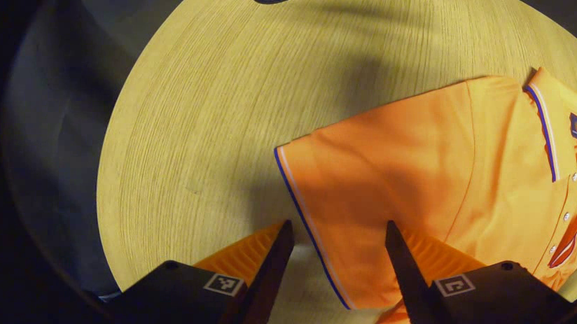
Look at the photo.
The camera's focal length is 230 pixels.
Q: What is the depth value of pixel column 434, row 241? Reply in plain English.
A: About 102 millimeters from the camera.
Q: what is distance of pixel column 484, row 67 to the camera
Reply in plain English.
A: I'd estimate 118 millimeters.
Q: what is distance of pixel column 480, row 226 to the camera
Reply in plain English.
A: Approximately 114 millimeters.
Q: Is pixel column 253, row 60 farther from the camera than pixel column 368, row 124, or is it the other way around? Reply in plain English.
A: That's pixel column 253, row 60.
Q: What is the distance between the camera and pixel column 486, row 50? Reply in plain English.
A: 117 millimeters or so.
